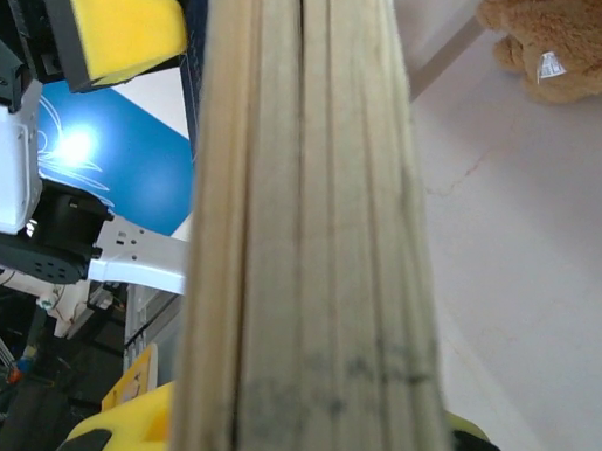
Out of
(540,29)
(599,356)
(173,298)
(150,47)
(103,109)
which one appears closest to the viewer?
(150,47)

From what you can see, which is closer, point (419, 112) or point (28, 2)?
point (28, 2)

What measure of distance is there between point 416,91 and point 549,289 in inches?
16.06

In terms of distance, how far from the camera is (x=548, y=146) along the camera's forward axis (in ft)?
1.77

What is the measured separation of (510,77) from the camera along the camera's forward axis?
62.9 cm

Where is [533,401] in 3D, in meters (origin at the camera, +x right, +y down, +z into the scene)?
(0.212, 0.160, 0.434)

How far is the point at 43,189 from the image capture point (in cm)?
47.3

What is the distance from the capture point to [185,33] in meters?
0.15

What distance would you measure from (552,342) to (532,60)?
0.29 m

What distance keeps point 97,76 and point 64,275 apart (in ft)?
1.25

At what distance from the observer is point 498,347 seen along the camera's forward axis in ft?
1.57

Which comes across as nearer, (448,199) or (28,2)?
(28,2)

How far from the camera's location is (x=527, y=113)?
1.910ft

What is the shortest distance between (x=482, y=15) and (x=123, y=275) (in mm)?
513

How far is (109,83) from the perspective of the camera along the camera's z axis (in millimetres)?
164

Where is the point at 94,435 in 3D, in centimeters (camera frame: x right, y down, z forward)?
(-2.8, 2.9, 6.2)

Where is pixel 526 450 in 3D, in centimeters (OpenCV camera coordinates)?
(19.8, 19.8, 42.0)

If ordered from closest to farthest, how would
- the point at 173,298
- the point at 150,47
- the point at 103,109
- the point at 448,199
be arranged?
1. the point at 150,47
2. the point at 448,199
3. the point at 103,109
4. the point at 173,298

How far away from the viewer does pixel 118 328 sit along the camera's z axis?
1396 millimetres

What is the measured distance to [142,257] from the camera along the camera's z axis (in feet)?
1.63

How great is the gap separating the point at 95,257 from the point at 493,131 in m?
0.51

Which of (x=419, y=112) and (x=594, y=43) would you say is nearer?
(x=594, y=43)

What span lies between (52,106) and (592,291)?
0.73 m
